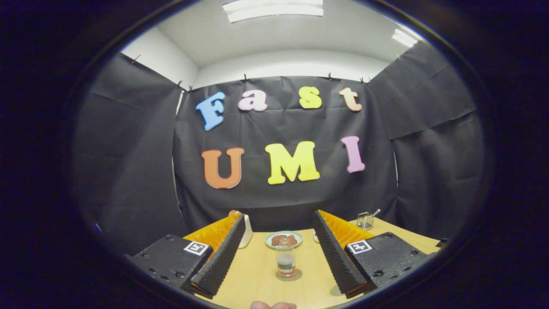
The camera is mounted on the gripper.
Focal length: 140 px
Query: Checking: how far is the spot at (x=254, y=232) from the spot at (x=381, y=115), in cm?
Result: I'd say 152.7 centimetres.
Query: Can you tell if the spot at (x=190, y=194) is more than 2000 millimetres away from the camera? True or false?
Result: false
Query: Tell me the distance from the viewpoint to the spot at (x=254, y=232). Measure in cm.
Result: Roughly 74.2 centimetres from the viewpoint.
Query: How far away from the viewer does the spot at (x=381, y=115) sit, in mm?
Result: Close to 1004 millimetres.
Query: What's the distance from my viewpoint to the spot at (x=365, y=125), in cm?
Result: I'd say 97.8 centimetres.
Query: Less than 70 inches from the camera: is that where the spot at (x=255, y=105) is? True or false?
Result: true
